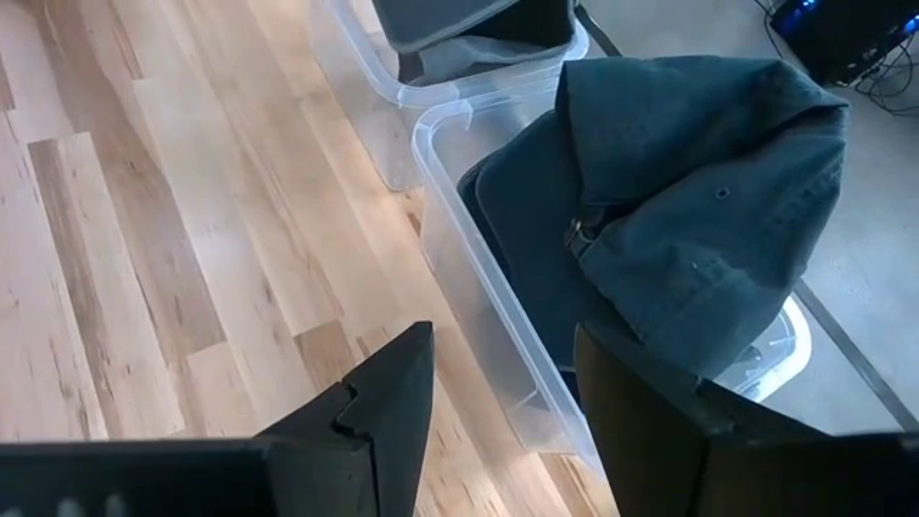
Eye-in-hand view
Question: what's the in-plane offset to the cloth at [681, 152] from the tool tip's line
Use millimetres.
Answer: right 114, then up 18

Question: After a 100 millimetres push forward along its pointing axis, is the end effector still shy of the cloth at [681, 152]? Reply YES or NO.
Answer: YES

